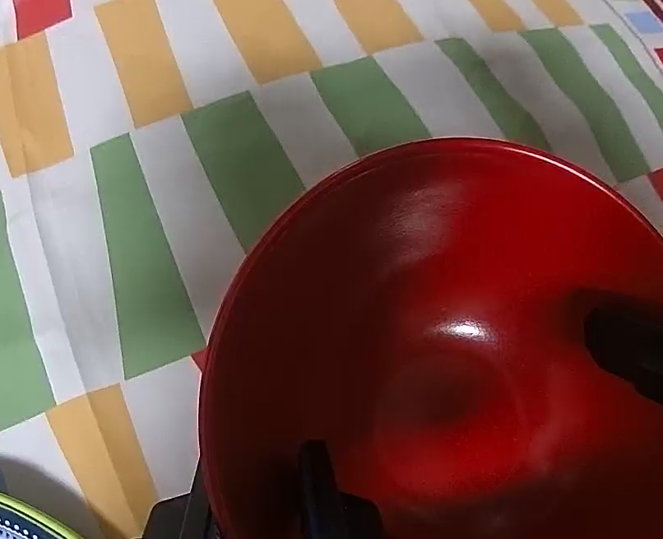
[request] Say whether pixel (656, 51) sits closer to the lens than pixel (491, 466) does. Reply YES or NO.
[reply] NO.
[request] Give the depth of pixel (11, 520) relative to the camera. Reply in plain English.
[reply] It's about 14.5 cm away.
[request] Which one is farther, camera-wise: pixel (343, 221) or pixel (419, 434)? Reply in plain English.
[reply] The farther one is pixel (419, 434).
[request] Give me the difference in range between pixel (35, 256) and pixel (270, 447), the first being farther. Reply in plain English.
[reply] 9.3 cm more distance.
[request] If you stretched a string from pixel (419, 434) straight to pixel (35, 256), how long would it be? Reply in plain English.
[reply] About 18.1 cm apart.
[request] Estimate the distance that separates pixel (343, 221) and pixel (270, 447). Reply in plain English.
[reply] Somewhere around 5.4 cm.
